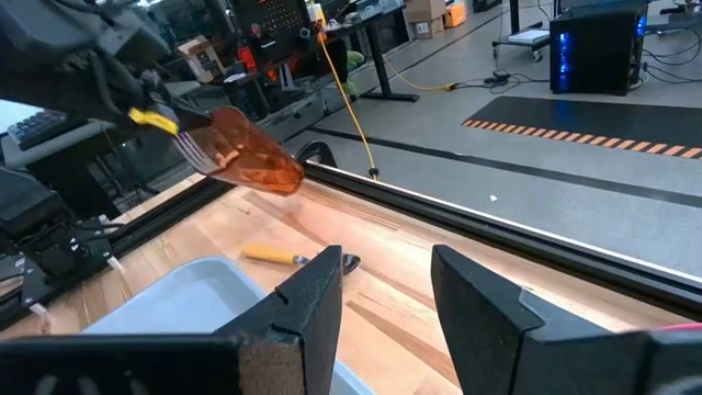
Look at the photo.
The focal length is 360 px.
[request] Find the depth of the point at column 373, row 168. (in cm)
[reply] Around 236 centimetres.
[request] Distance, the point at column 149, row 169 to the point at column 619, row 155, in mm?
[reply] Around 3645 millimetres.
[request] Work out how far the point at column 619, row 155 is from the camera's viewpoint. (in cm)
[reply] Around 180 centimetres.
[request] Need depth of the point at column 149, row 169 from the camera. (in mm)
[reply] Around 3343 millimetres.
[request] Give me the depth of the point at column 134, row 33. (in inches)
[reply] Around 13 inches.
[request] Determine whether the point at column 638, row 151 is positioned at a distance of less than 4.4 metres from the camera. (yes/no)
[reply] Yes.
